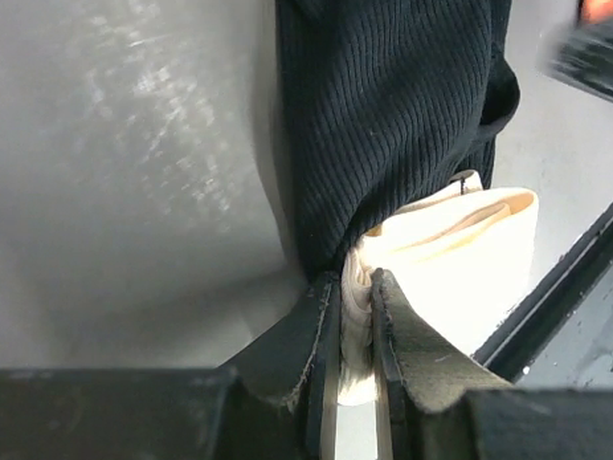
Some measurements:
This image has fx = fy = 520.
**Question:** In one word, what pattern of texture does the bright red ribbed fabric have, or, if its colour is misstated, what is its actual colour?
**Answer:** Black

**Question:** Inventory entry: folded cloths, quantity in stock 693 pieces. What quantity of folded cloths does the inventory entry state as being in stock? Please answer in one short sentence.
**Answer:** The entry states a quantity of 693 pieces.

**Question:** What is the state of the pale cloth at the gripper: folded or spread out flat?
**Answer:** Folded

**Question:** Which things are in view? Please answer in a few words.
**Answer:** Gripper jaws, dark ribbed fabric, pale cloth, grey surface

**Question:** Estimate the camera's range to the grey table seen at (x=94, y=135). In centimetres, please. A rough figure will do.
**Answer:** 11 centimetres

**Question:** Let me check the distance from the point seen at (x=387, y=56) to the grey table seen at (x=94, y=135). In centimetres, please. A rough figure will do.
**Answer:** 7 centimetres

